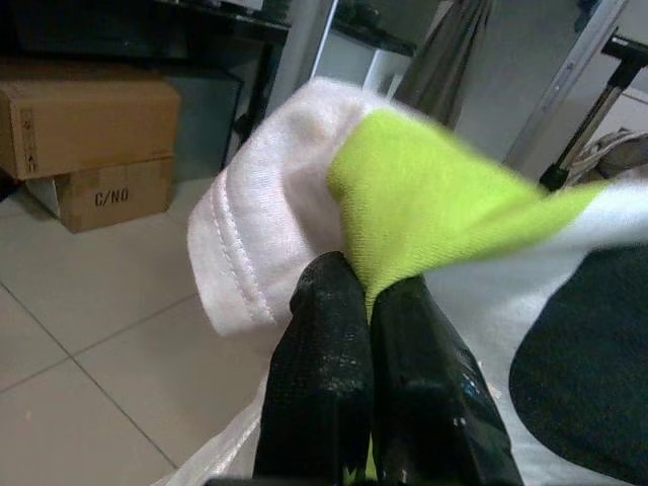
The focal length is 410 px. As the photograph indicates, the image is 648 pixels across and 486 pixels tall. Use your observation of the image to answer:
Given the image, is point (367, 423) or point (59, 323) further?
point (59, 323)

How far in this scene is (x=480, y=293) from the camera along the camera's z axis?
93 millimetres

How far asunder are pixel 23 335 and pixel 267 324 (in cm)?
96.9

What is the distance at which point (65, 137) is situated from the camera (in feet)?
3.043

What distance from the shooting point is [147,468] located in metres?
0.758

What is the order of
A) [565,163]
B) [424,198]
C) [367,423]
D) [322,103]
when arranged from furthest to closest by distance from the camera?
[565,163]
[322,103]
[424,198]
[367,423]

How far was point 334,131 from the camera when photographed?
0.105 meters

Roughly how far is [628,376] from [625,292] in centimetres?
1.9

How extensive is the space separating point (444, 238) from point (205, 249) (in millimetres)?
71

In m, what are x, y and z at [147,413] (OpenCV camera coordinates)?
(-0.357, 0.334, 0.817)

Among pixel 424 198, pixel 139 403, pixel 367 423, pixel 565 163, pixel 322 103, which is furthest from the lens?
pixel 139 403

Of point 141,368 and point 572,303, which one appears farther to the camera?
point 141,368

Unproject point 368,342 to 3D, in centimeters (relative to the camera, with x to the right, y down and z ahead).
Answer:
(0.7, 1.5, 6.3)

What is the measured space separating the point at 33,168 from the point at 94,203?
174 millimetres

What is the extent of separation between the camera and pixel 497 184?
0.084 metres

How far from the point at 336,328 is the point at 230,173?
7.4cm

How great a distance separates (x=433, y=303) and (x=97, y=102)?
1.088 m

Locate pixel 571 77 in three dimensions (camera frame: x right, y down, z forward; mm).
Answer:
(742, -514, 1200)

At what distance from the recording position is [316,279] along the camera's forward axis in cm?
7.3

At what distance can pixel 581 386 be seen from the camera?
3.59 inches

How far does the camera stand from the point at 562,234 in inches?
3.28

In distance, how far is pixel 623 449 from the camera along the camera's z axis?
8.7 centimetres

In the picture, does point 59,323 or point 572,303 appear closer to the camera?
point 572,303
